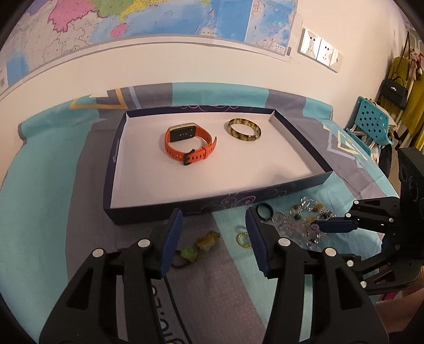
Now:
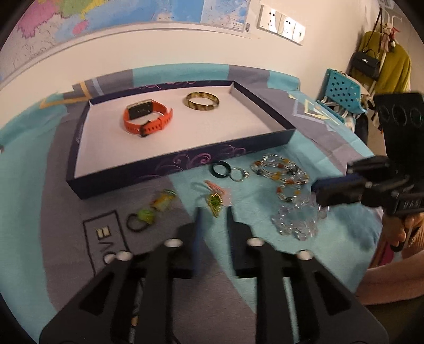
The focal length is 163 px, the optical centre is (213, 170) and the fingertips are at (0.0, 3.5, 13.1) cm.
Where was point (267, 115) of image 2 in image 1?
[307, 153]
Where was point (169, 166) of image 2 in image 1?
[215, 205]
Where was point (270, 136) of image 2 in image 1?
[310, 179]
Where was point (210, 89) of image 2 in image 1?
[251, 115]
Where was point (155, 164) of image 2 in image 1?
[202, 204]
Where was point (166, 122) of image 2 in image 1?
[210, 152]
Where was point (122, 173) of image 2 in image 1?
[166, 209]
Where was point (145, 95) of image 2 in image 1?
[187, 116]
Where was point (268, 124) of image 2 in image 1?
[309, 165]
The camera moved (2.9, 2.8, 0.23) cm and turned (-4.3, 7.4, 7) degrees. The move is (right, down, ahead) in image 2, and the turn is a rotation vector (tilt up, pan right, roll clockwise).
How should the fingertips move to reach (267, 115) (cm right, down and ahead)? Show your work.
Same point in image 1: (307, 153)
Lens distortion: noticeable, but triangulation still works here
With the camera's turn undone = (307, 153) rotated by (4.3, -7.4, -7) degrees = (278, 132)
Disparity in y = 132 - 115 = 17 px
Pixels from centre = 132 - 170 = -38 px
Depth = (focal length * move down - pixels from centre * move ahead) / disparity = (163 * 2.8 - (-38) * 0.23) / 17 = (456.4 - (-8.74)) / 17 = 465.14 / 17 = 27.4 cm
Right of the camera ≈ 9.9 cm
Down from the camera ≈ -10.0 cm
Offset = (right, down, depth) - fingertips = (9.9, -10.0, 27.4) - (0.0, 3.5, 13.1) = (9.9, -13.5, 14.3) cm
If I closed now, would that point be between the fingertips? no
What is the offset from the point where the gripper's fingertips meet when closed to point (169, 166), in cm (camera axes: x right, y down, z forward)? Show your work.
Same point in image 1: (215, 205)
Lens distortion: small
With the camera's turn undone = (215, 205) rotated by (4.3, -7.4, -7) degrees = (198, 193)
Disparity in x = 198 - 169 = 29 px
Pixels from centre = 198 - 213 = -15 px
Depth = (focal length * move right - pixels from centre * move ahead) / disparity = (163 * 2.9 - (-15) * 0.23) / 29 = (472.7 - (-3.45)) / 29 = 476.15 / 29 = 16.4 cm
Right of the camera = (x - centre x) * depth / focal length = (169 - 213) * 16.4 / 163 = -4.4 cm
Down from the camera = (y - centre y) * depth / focal length = (166 - 170) * 16.4 / 163 = -0.4 cm
Offset = (right, down, depth) - fingertips = (-4.4, -0.4, 16.4) - (0.0, 3.5, 13.1) = (-4.4, -3.9, 3.3) cm
If I closed now, would that point be between the fingertips? no
